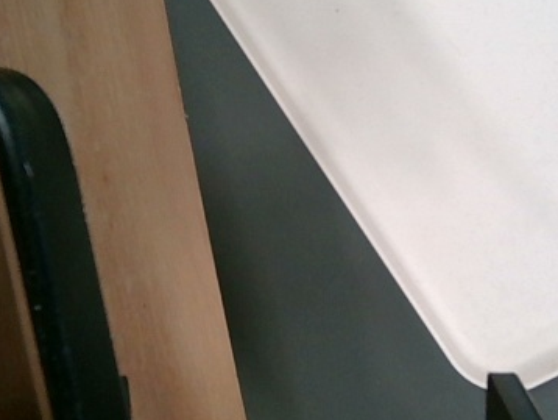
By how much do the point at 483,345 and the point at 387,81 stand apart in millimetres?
169

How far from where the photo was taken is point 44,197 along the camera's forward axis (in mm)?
115

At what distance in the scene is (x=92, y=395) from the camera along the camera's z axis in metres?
0.117

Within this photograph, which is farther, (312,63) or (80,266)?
(312,63)

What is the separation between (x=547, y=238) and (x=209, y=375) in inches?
8.25

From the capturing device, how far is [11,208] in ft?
0.373

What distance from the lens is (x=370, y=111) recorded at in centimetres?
35.6

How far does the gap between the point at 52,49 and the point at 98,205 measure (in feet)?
0.161

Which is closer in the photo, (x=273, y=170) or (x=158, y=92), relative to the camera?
(x=158, y=92)

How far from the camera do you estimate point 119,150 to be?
20.6 cm

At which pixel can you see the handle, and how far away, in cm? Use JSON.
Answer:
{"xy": [52, 274], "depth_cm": 11.4}

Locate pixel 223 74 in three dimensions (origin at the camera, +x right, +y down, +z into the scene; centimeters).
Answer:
(-3.6, -8.9, 39.5)

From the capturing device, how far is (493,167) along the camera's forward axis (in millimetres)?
332

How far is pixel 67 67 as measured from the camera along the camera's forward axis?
0.626 feet

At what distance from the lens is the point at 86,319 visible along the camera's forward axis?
0.119 m

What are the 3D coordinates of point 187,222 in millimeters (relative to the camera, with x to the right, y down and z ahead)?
(-34, 4, 232)

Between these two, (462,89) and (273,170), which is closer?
(462,89)

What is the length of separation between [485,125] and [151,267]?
211 millimetres
